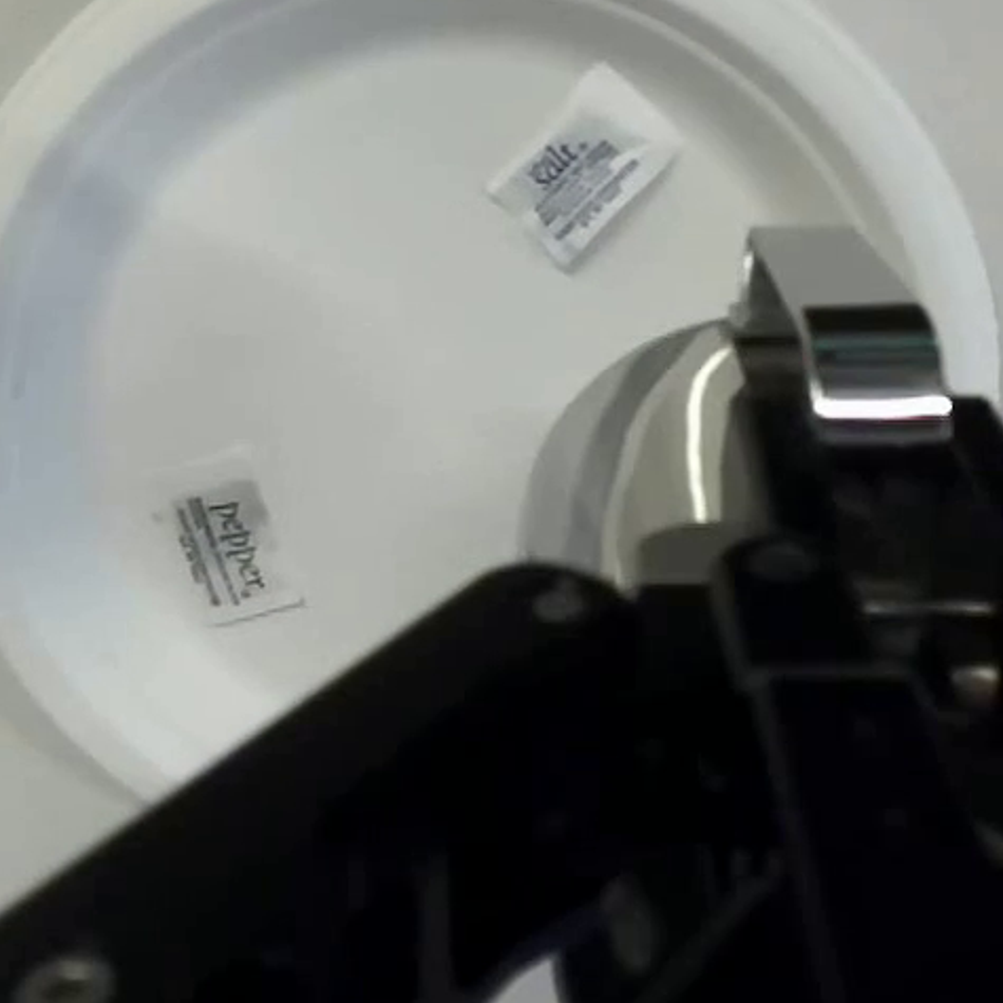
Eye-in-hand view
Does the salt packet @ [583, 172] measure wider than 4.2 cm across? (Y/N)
N

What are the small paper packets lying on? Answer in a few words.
A round white plate or tray

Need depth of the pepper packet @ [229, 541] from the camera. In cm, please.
35.0 cm

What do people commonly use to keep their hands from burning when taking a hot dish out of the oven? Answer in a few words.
Oven mitts or pot holders

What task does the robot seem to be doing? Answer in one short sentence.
It seems to be handling small seasoning packets and a shiny metal object in a white dish.

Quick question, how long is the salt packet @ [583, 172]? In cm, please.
3.8 cm

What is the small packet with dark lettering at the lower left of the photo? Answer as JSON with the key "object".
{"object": "pepper packet"}

